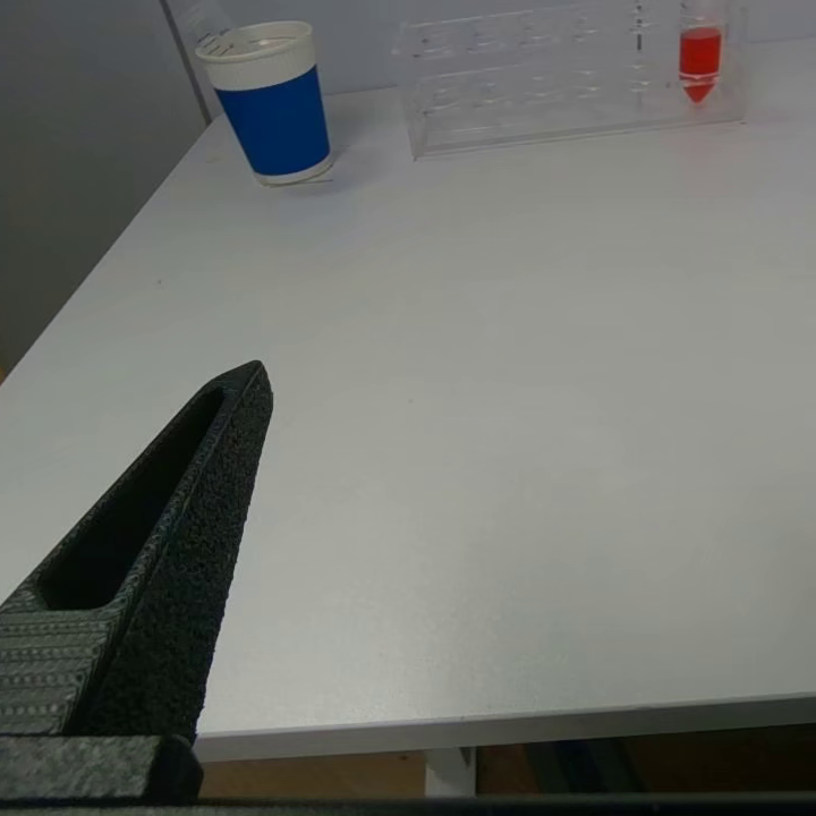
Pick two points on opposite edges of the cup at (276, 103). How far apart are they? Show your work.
Physical size ≈ 6.7 cm
Endpoints: (224, 111), (321, 97)
Size in pixels = √((321 - 224)² + (111 - 97)²) = 98 px
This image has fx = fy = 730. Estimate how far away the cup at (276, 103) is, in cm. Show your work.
Depth = focal length × physical size / size in pixels = 730 × 6.7 / 98 = 49.9 cm
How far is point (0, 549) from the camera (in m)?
0.293
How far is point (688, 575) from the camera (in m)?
0.245
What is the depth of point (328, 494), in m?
0.295
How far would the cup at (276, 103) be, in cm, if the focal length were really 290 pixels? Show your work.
Depth = focal length × physical size / size in pixels = 290 × 6.7 / 98 = 19.8 cm
